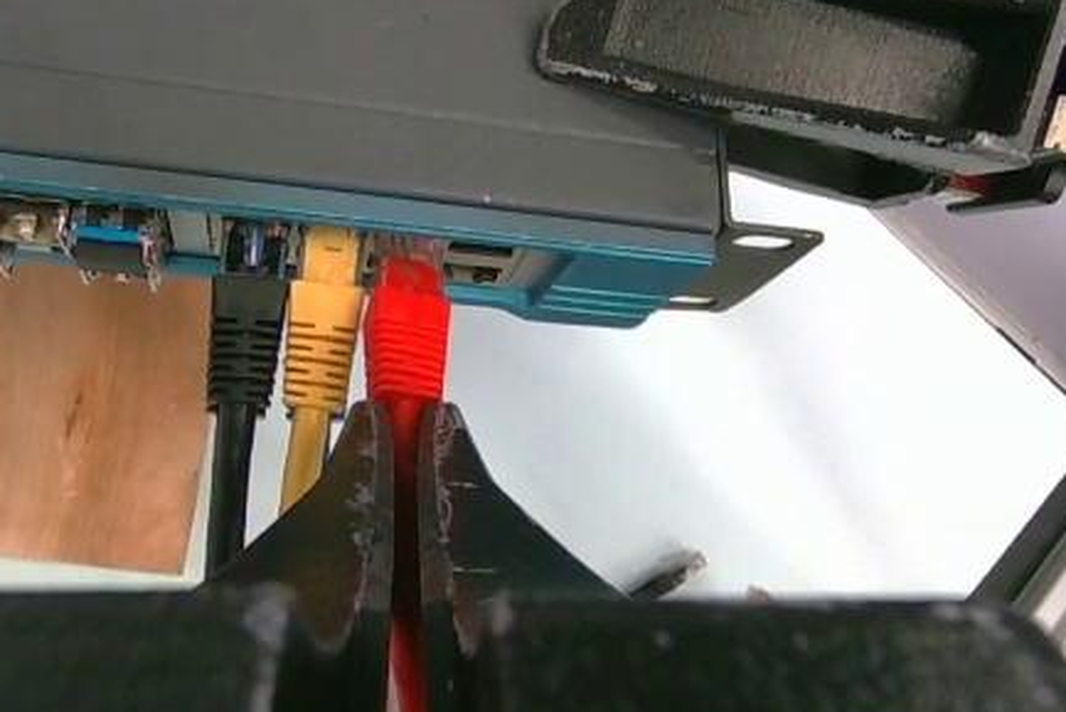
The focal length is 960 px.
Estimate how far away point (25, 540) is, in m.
0.41
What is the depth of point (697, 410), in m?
0.48
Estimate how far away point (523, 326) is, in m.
0.48
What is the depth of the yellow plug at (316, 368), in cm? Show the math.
True span ≈ 1.1 cm
Opposite edges: (287, 365), (351, 373)
Span in pixels = √((351 - 287)² + (373 - 365)²) = 64 px
Depth = focal length × true span / span in pixels = 960 × 1.1 / 64 = 16.5 cm
